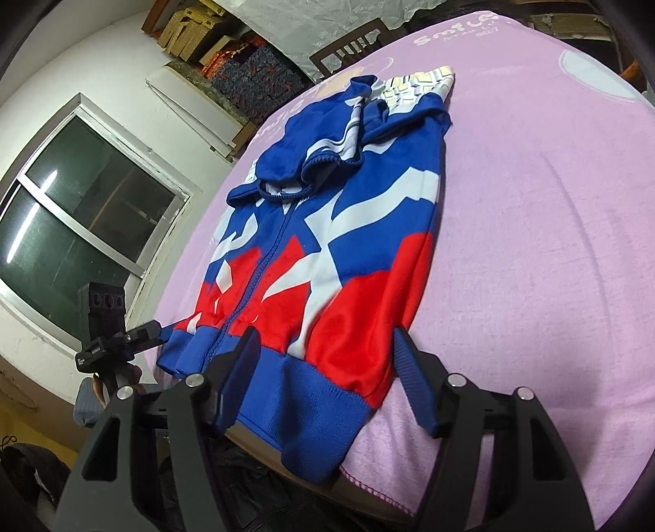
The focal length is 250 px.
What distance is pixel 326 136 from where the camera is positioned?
251 millimetres

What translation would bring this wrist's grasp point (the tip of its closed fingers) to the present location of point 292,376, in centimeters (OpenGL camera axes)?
(-1.8, -2.2, 0.2)

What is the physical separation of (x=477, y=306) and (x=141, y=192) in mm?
1597

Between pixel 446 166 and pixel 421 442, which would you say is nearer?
pixel 421 442

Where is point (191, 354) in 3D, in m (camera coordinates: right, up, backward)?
(-0.123, -0.080, -0.201)

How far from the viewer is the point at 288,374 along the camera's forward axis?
0.130 meters

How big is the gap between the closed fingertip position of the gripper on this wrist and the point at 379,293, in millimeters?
36

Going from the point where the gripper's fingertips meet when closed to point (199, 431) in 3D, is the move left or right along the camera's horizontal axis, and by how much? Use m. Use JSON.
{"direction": "left", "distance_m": 0.036}

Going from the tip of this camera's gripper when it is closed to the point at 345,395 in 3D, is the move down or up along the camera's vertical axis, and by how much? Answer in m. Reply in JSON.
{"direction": "down", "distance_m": 0.021}

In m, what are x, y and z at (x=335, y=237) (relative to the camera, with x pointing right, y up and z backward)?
(0.008, 0.022, -0.177)

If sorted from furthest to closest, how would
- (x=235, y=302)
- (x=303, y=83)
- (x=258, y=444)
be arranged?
(x=303, y=83) → (x=235, y=302) → (x=258, y=444)

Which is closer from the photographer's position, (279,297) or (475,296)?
(475,296)

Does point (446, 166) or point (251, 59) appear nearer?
point (446, 166)

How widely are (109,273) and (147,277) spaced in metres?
0.232

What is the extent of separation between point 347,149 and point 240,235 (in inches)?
6.16

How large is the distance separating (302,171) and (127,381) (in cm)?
32.3

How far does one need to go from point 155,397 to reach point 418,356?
100 millimetres

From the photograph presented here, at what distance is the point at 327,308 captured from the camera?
0.138 metres

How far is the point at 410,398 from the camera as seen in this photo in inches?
3.33

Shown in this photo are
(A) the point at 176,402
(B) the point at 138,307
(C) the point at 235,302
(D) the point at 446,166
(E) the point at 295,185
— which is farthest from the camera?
(B) the point at 138,307

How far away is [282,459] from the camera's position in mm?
100

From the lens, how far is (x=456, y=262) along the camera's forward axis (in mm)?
123

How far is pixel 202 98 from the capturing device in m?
1.232

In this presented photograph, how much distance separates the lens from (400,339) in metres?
0.104

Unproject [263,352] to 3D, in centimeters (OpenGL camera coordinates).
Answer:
(-4.0, -5.4, -15.4)

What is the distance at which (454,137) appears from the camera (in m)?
0.171

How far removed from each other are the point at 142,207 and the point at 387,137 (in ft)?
4.780
